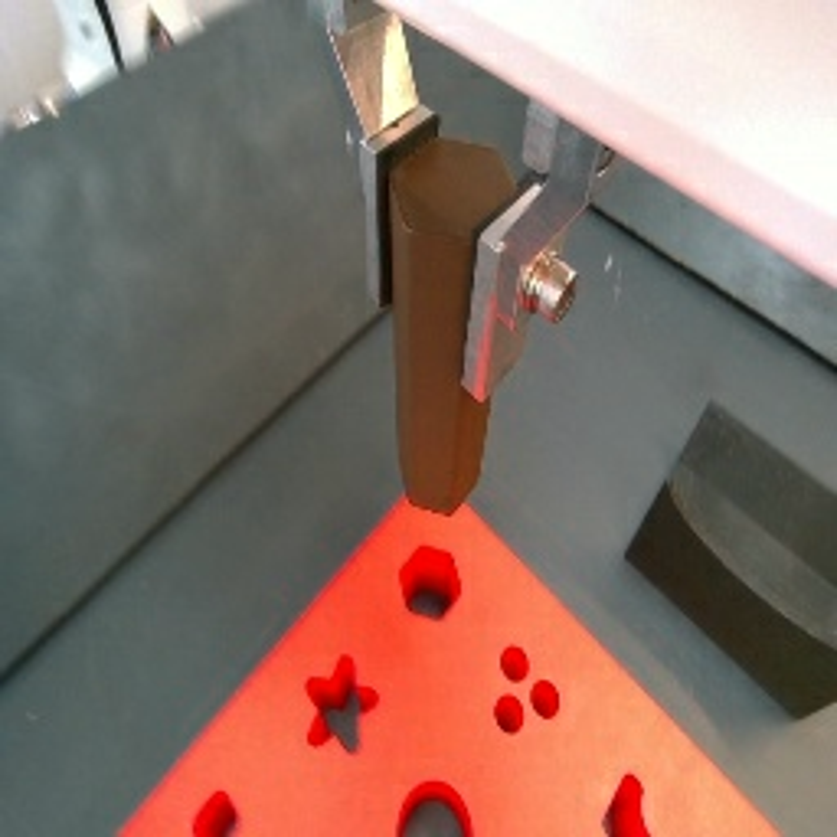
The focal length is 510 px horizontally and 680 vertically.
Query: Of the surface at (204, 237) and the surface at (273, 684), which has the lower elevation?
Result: The surface at (273, 684) is lower.
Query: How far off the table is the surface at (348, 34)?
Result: Its height is 27.2 cm.
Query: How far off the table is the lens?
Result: It's 32.7 cm up.
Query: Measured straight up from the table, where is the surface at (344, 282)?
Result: Its height is 3.2 cm.
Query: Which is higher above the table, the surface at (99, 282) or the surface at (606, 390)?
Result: It's the surface at (99, 282).
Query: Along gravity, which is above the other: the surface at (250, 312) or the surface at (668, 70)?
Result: The surface at (668, 70) is higher.
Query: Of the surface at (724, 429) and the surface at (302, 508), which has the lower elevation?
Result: It's the surface at (302, 508).
